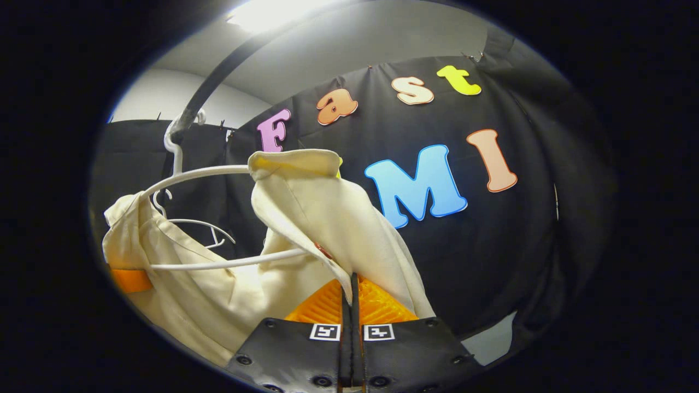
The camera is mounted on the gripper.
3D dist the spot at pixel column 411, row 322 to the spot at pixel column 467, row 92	39.3 inches
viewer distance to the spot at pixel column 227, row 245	33.0 inches
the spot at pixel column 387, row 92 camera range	28.0 inches
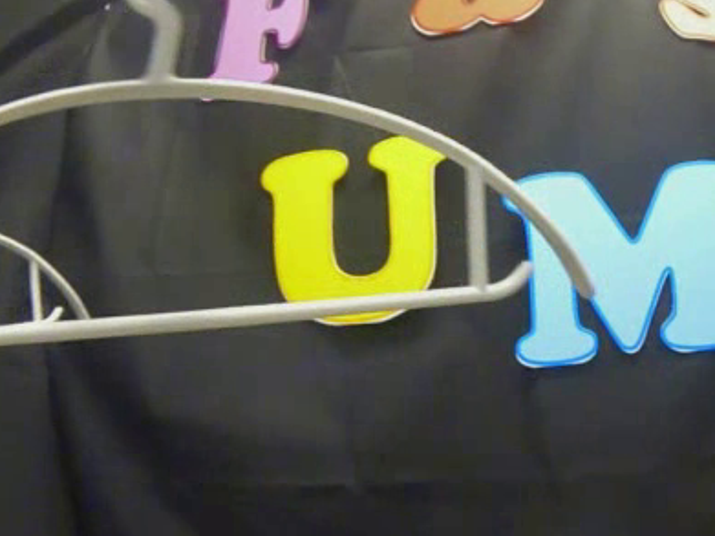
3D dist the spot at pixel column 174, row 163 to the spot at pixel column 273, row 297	14.3 inches
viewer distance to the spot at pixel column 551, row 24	33.9 inches
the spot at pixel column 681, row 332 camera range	27.6 inches
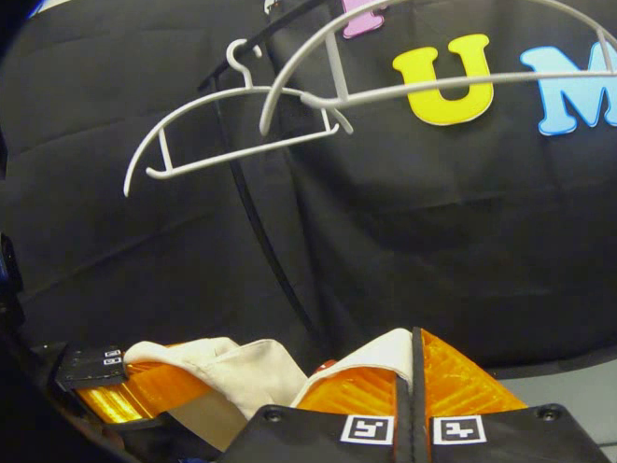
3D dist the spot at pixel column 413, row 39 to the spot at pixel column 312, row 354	53.0 inches
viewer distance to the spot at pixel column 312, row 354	44.0 inches
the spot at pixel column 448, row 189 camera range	32.4 inches
